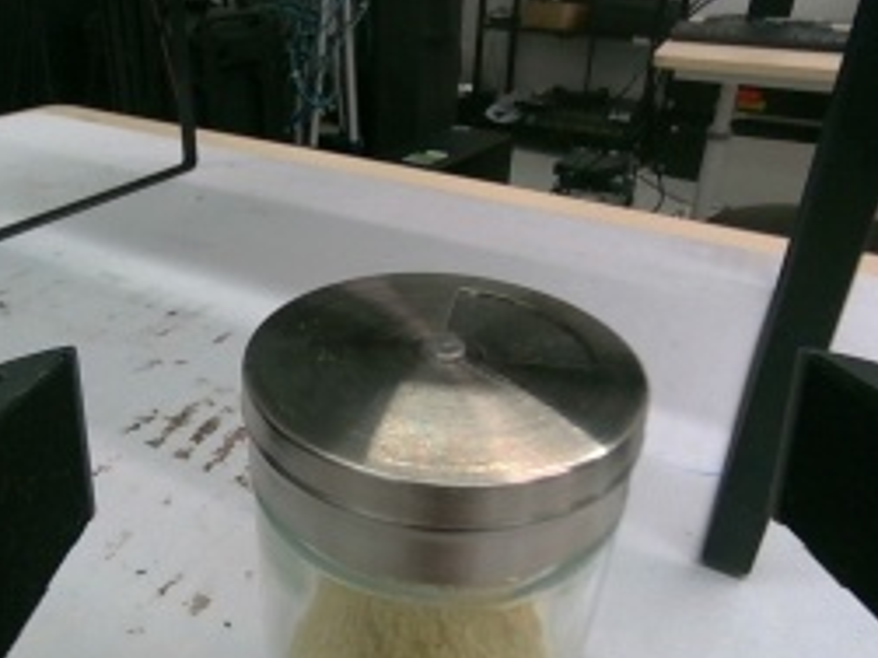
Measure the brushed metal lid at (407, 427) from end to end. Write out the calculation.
True span ≈ 4.3 cm
Opposite edges: (250, 427), (641, 427)
Span in the image = 641 - 250 = 391 px
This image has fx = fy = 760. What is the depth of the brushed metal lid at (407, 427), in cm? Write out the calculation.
Distance from the camera = focal length × true span / span in the image = 760 × 4.3 / 391 = 8.4 cm
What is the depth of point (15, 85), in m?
1.947
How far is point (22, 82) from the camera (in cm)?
195.4
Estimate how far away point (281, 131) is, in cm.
226.2
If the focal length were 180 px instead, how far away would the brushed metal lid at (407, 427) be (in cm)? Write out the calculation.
Distance from the camera = focal length × true span / span in the image = 180 × 4.3 / 391 = 2.0 cm
